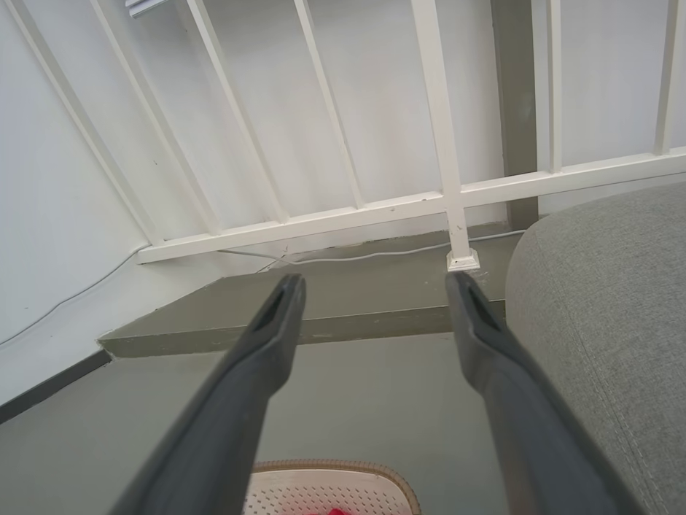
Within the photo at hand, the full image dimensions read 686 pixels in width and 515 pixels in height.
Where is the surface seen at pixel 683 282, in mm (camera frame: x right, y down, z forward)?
(257, 19, 247)

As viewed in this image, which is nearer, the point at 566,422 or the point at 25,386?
the point at 566,422

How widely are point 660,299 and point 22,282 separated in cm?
118.9

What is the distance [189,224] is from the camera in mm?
1026

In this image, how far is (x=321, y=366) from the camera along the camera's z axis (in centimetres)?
76.1

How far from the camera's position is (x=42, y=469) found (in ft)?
2.450

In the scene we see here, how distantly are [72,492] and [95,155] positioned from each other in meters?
0.714

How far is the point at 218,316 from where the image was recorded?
0.930m

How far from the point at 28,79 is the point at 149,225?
1.276 ft

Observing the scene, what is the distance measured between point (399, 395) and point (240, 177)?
2.500ft

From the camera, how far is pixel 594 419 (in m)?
0.226

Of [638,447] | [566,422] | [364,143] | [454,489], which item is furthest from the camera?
[364,143]

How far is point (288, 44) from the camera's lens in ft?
2.798

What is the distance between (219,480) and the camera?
0.061m

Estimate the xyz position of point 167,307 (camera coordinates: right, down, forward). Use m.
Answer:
(-0.500, 0.145, 1.054)

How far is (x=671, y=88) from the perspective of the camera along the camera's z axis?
0.533 m

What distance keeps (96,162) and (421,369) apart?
0.889 metres

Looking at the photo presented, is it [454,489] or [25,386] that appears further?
[25,386]

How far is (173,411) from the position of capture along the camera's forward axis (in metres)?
0.777

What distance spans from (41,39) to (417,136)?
2.814 feet

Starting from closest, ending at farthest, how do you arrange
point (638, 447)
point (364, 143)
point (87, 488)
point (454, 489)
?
point (638, 447) < point (454, 489) < point (87, 488) < point (364, 143)

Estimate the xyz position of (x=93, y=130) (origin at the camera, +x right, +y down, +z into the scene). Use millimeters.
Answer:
(-564, -290, 829)

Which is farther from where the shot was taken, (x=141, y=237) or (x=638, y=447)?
(x=141, y=237)
